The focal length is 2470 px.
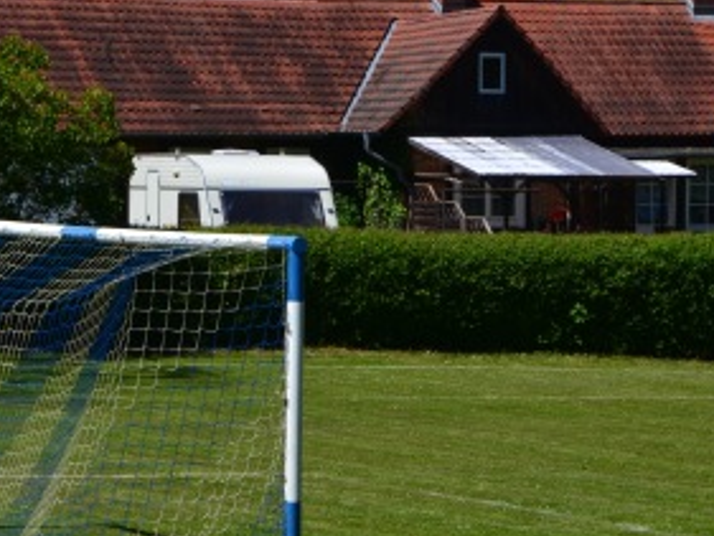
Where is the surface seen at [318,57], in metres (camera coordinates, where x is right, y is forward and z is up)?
(-0.85, 55.38, 4.73)

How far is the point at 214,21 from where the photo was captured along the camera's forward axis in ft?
182

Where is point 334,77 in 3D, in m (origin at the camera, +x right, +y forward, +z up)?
(-0.51, 54.88, 4.23)

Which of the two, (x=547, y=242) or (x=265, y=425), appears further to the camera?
(x=547, y=242)

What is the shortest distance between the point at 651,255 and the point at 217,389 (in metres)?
10.3

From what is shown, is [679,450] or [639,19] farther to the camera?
[639,19]

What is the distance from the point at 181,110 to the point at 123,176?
14991 millimetres

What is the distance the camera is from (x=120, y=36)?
53499 millimetres

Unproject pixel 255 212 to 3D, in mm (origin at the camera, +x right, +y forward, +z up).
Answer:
(-1926, 46889, 1059)

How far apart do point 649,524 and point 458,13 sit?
36565mm

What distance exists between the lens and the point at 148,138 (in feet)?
167

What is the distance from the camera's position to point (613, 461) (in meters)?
24.5

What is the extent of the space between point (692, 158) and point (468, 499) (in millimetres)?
38111

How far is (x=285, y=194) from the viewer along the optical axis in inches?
1881

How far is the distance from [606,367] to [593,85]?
22.3 m

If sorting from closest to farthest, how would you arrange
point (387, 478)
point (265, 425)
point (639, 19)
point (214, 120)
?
point (387, 478) → point (265, 425) → point (214, 120) → point (639, 19)

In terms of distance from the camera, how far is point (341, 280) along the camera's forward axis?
37.6 m

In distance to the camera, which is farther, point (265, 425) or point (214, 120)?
point (214, 120)

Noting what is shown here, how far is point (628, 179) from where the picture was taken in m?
54.4

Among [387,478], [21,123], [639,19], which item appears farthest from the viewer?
[639,19]

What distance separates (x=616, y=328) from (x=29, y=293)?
14.9m

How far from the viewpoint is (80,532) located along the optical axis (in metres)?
18.3

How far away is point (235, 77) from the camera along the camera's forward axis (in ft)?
176
